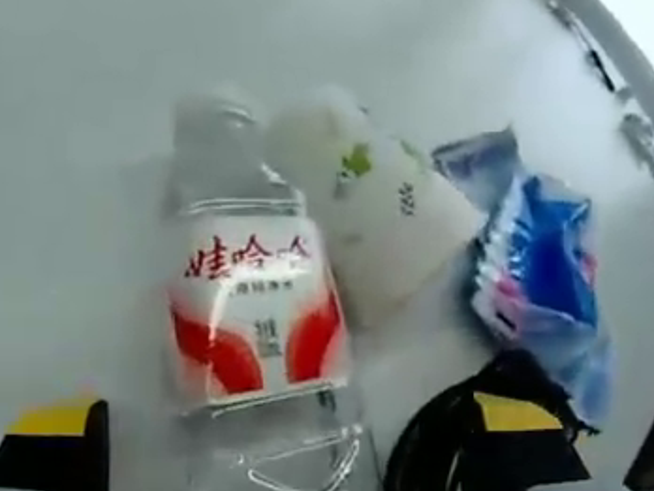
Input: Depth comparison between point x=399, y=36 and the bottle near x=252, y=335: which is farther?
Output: point x=399, y=36
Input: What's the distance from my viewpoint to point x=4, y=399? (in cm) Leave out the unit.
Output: 9.7
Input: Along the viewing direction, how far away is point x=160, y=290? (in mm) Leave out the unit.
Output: 142
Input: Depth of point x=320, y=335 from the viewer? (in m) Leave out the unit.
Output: 0.106
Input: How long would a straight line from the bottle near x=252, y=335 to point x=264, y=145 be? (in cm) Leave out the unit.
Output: 7.9
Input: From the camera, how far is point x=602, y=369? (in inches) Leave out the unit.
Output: 9.3
